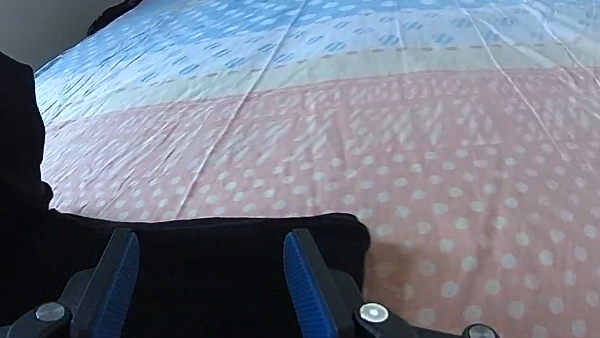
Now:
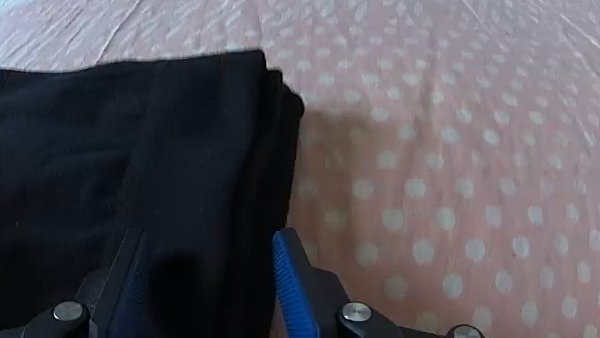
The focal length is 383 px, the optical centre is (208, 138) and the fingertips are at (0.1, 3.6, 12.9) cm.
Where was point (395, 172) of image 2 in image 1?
[456, 300]
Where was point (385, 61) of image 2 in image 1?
[455, 189]
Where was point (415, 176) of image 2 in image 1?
[473, 302]
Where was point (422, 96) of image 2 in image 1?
[486, 222]
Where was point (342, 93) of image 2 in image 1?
[415, 225]
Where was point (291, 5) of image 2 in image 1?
[372, 130]
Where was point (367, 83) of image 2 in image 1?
[438, 213]
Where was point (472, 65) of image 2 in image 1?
[535, 183]
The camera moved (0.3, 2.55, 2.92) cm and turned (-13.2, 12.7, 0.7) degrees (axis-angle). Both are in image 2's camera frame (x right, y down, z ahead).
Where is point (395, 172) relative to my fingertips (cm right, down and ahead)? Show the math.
Same point in image 1: (456, 300)
Lens distortion: too large to triangulate
Estimated depth ≈ 15.8 cm
Right of the camera ≈ 8.5 cm
Down from the camera ≈ 1.5 cm
From the fingertips = (right, down, depth) − fingertips = (8.5, 1.5, 15.8) − (0.1, 3.6, 12.9) = (8.4, -2.1, 2.9) cm
Would closing now pinch that exact spot? no
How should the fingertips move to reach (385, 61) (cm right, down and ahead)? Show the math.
Same point in image 1: (455, 189)
Lens distortion: too large to triangulate
Estimated depth ≈ 21.1 cm
Right of the camera ≈ 10.7 cm
Down from the camera ≈ -4.6 cm
From the fingertips = (right, down, depth) − fingertips = (10.7, -4.6, 21.1) − (0.1, 3.6, 12.9) = (10.6, -8.2, 8.2) cm
Would closing now pinch that exact spot? no
